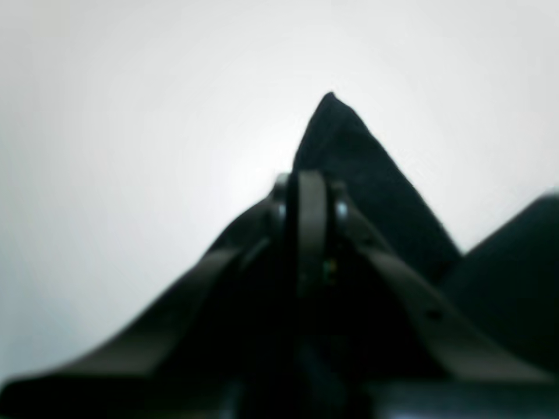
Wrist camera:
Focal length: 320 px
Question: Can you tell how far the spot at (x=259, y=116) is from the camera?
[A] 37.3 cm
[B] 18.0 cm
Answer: B

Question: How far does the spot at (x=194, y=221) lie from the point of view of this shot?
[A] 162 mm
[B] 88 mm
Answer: A

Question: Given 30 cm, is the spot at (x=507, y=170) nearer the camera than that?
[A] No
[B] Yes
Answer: B

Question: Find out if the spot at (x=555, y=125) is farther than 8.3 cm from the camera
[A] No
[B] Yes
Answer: B

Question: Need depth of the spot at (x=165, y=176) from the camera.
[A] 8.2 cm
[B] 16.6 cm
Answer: B

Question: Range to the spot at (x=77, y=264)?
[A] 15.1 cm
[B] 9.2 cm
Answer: A

